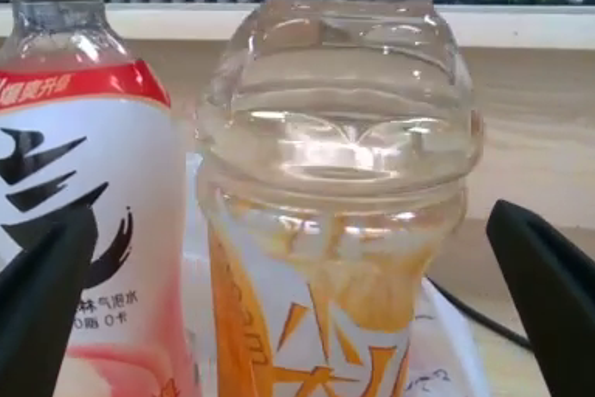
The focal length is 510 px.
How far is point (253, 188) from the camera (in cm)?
10.3
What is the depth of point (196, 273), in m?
0.263
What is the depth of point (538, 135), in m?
0.415
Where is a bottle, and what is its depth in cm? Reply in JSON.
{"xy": [338, 117], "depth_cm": 9.8}
